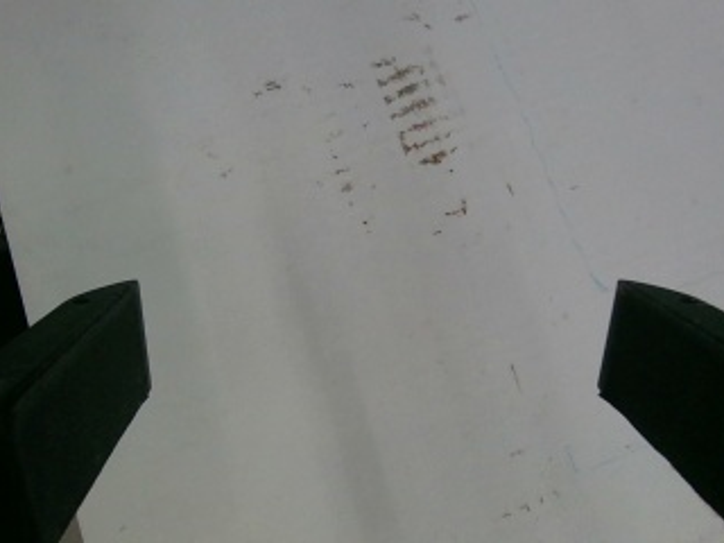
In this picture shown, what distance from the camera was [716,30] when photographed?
32.7cm

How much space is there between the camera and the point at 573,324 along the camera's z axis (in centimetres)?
28.3

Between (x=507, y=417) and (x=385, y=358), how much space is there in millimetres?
73

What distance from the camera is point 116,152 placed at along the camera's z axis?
26.5cm

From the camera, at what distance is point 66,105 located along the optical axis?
0.266 m

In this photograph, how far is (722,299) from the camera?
0.976 feet

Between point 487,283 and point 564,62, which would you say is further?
point 564,62

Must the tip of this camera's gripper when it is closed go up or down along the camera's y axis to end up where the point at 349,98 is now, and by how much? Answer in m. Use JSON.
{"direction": "up", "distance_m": 0.108}

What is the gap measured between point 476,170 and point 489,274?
61 millimetres

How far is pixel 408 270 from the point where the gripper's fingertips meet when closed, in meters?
0.165

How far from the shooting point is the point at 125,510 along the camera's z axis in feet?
0.780

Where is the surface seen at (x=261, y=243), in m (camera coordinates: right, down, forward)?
(-0.056, -0.016, 0.267)

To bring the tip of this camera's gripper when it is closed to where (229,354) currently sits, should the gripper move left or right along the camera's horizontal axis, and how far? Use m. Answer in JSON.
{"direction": "left", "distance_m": 0.071}

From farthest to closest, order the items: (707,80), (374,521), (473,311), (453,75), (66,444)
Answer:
1. (707,80)
2. (453,75)
3. (473,311)
4. (374,521)
5. (66,444)

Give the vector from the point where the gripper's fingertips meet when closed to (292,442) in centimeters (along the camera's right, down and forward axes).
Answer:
(-3.7, 8.2, 14.1)

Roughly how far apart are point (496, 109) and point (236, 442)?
0.785 feet

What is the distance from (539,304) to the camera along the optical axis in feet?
0.926

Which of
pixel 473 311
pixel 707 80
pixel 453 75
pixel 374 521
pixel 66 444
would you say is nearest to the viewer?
pixel 66 444

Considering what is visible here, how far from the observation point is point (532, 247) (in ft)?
0.942

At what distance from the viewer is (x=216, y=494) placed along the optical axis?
0.245 m

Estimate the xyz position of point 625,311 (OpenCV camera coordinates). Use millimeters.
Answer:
(48, 7, 94)

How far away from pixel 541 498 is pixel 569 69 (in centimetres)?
25.0

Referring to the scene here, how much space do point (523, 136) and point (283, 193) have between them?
0.146m

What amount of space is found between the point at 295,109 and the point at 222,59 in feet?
0.171

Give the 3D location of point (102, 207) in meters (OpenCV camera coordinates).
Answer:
(-0.142, -0.035, 0.259)

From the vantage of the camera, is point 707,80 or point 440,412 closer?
point 440,412
